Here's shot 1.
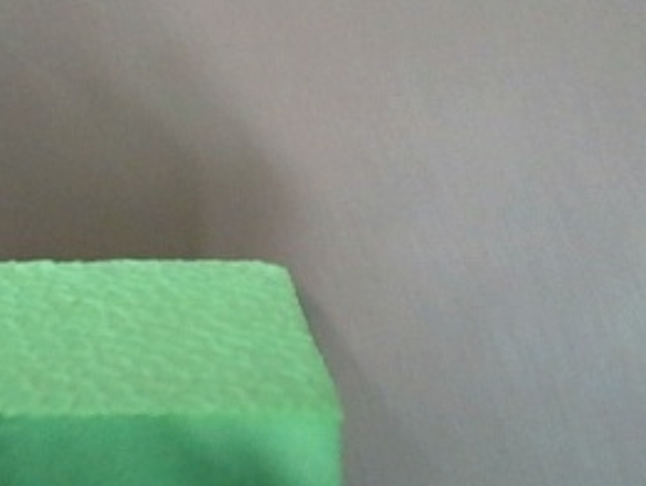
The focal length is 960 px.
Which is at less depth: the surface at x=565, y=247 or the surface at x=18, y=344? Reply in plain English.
Looking at the surface at x=565, y=247 and the surface at x=18, y=344, the camera sits closer to the surface at x=18, y=344.
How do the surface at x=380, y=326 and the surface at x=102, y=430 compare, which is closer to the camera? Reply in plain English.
Between the surface at x=102, y=430 and the surface at x=380, y=326, the nearer to the camera turns out to be the surface at x=102, y=430.
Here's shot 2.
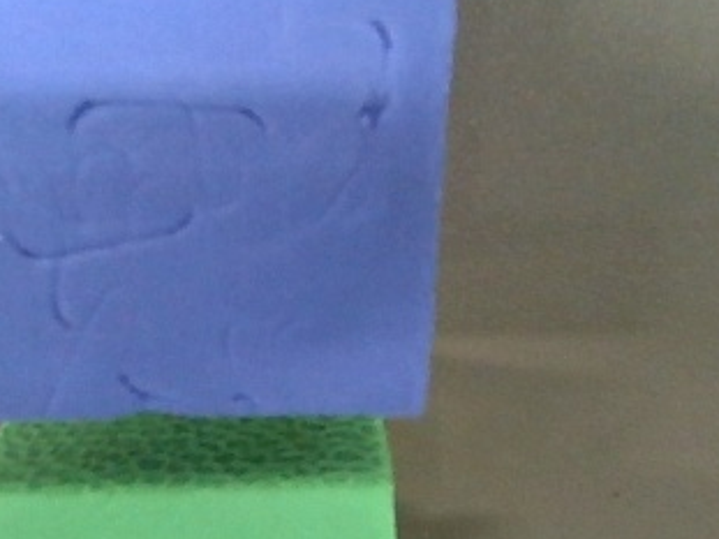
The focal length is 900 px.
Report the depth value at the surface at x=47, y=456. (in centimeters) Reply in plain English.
From where the picture was taken, the surface at x=47, y=456 is about 11.8 centimeters away.
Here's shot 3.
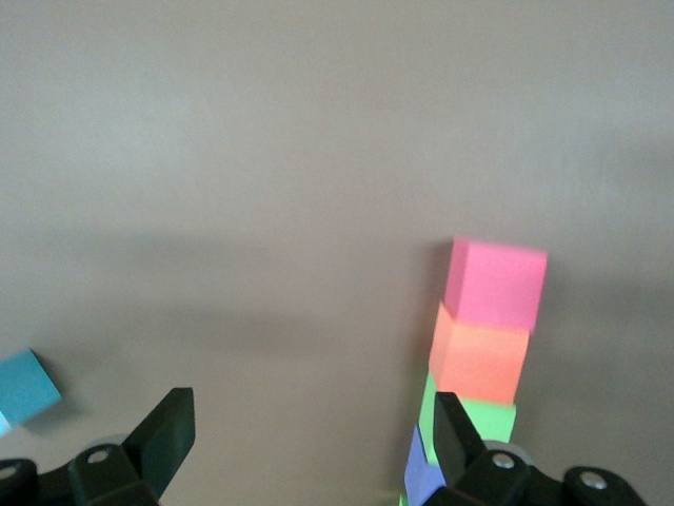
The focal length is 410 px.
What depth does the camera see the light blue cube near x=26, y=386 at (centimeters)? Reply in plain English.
Relative to the camera, the light blue cube near x=26, y=386 sits at a depth of 38.4 centimeters.
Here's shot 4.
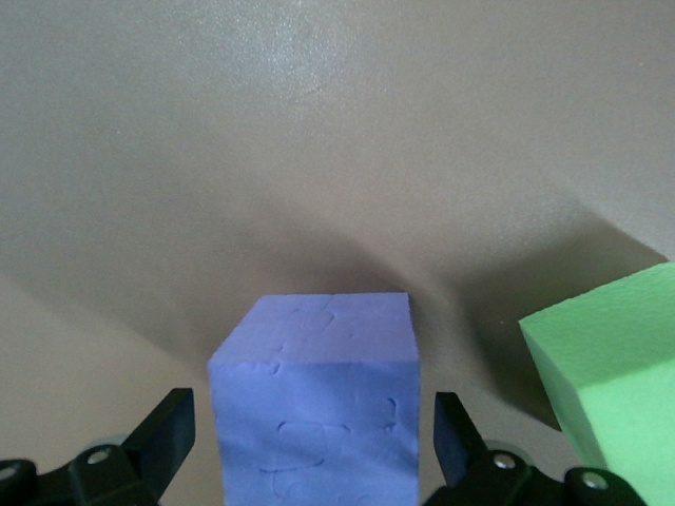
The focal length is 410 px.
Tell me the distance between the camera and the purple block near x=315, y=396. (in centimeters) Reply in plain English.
The range from the camera to the purple block near x=315, y=396 is 11.7 centimeters.
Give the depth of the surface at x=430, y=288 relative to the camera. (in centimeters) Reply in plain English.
As far as I can tell, the surface at x=430, y=288 is 16.7 centimeters from the camera.
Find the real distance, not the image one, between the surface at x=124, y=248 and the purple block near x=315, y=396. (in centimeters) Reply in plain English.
From the surface at x=124, y=248 to the purple block near x=315, y=396 it is 11.4 centimeters.
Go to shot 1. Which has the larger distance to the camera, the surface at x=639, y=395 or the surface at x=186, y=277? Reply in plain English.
For the surface at x=639, y=395 versus the surface at x=186, y=277, the deeper object is the surface at x=639, y=395.
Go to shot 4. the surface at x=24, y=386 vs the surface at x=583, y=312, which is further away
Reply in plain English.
Between the surface at x=24, y=386 and the surface at x=583, y=312, the object deeper in the scene is the surface at x=24, y=386.
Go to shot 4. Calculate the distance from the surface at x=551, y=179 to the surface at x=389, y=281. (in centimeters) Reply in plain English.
The straight-line distance between the surface at x=551, y=179 and the surface at x=389, y=281 is 7.2 centimeters.
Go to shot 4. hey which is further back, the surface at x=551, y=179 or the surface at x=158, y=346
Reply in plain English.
Comparing how far the surface at x=551, y=179 and the surface at x=158, y=346 are from the camera, the farther is the surface at x=158, y=346.
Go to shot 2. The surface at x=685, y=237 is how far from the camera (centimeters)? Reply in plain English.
Looking through the camera, the surface at x=685, y=237 is about 16.7 centimeters away.
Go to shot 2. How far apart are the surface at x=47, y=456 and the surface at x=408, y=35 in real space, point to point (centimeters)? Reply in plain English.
As the crow flies, the surface at x=47, y=456 to the surface at x=408, y=35 is 7.2 centimeters.
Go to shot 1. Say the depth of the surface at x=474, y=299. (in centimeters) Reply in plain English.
From the lens, the surface at x=474, y=299 is about 19.0 centimeters away.
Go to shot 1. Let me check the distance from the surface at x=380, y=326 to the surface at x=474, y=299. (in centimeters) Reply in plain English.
The distance separating the surface at x=380, y=326 and the surface at x=474, y=299 is roughly 1.8 centimeters.
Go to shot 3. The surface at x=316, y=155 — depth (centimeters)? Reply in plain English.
Relative to the camera, the surface at x=316, y=155 sits at a depth of 36.2 centimeters.
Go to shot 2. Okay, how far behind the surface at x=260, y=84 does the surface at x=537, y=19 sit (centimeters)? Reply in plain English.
Behind the surface at x=260, y=84, at a greater camera distance, sits the surface at x=537, y=19, by 5.9 centimeters.
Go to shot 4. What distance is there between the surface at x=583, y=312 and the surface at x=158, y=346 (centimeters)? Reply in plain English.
The actual distance between the surface at x=583, y=312 and the surface at x=158, y=346 is close to 17.7 centimeters.
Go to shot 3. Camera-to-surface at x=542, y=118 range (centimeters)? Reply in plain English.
The picture puts the surface at x=542, y=118 at a depth of 34.5 centimeters.
